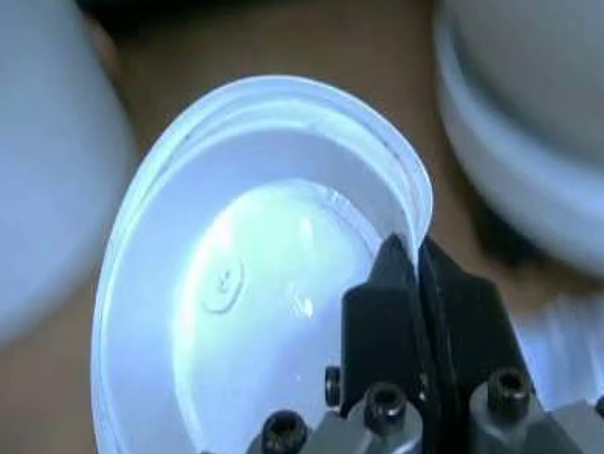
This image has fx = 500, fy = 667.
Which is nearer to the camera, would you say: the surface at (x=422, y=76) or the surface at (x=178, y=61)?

The surface at (x=422, y=76) sits closer.

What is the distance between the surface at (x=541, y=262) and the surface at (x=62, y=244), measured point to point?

It's about 49.8 cm.

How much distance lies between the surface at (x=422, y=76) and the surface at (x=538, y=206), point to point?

Around 29.7 cm.

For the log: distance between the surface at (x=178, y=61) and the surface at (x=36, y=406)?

Around 46.4 cm, point to point.

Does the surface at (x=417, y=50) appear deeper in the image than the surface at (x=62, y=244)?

Yes.

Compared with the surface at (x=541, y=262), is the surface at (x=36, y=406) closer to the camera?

No.

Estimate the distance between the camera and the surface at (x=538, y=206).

36.3 cm or so.

